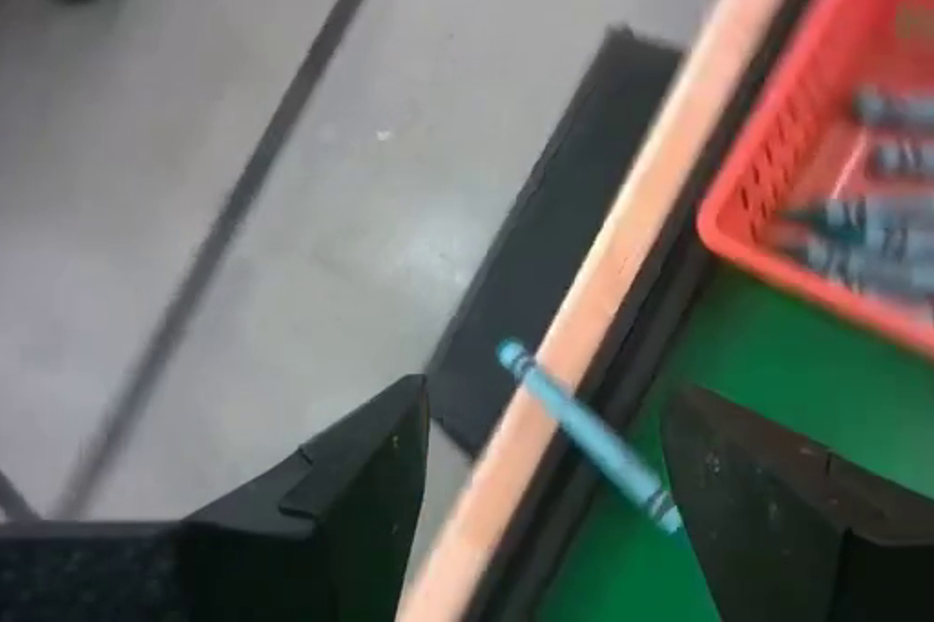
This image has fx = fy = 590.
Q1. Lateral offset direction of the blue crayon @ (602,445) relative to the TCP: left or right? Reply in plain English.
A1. In the photo, the blue crayon @ (602,445) is found to the right of the gripper.

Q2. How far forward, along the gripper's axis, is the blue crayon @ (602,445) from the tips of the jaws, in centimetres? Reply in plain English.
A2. Ignoring sideways offset, the blue crayon @ (602,445) is ahead of the fingertips along the gripper's pointing direction by 6.4 cm.

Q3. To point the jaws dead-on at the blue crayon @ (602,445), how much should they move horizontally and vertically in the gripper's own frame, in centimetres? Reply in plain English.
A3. The alignment correction needed for the blue crayon @ (602,445) in gripper coordinates is 2.5 cm right and 5.2 cm down.

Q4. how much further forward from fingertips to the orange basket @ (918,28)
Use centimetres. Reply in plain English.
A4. Only counting the approach direction, the orange basket @ (918,28) is forward of the fingertip plane by 10.8 cm.

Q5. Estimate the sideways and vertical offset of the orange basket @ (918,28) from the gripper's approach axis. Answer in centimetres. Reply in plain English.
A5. The in-plane displacement from the gripper axis to the orange basket @ (918,28) amounts to 12.5 cm right and 7.3 cm up.

